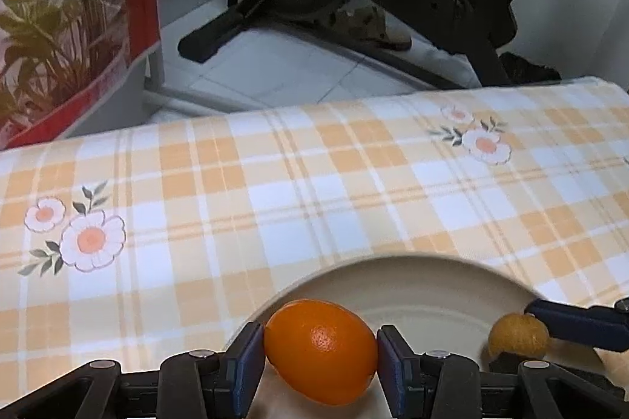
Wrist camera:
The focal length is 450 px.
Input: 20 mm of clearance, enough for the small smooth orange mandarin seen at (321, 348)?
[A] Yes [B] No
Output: [B] No
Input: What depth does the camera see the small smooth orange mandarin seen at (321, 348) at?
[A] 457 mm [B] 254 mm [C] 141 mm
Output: [C] 141 mm
